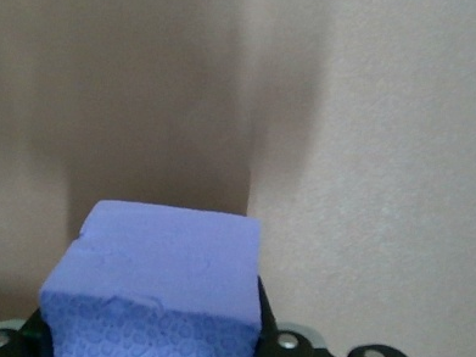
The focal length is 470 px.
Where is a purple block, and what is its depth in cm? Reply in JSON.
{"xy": [151, 303], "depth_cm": 11.7}
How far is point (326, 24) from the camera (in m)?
0.164
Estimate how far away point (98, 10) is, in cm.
17.4
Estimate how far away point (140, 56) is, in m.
0.176
